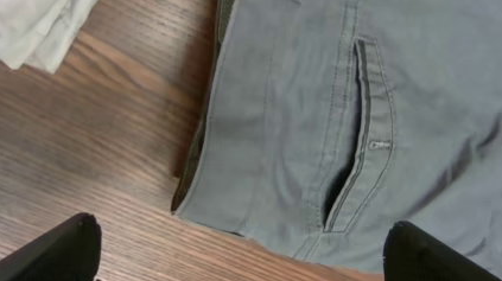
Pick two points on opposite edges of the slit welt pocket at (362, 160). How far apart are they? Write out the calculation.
Physical size ≈ 12.2 cm
Edge pixels: (353, 220), (380, 54)
Size in the image = √((380 - 353)² + (220 - 54)²) = 168 px
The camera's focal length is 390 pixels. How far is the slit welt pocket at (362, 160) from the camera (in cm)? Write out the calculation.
Distance = focal length × physical size / size in the image = 390 × 12.2 / 168 = 28.3 cm
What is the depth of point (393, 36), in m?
0.279
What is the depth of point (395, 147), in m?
0.283
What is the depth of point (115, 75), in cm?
23.4
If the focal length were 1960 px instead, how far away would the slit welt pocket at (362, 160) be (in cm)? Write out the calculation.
Distance = focal length × physical size / size in the image = 1960 × 12.2 / 168 = 142.3 cm
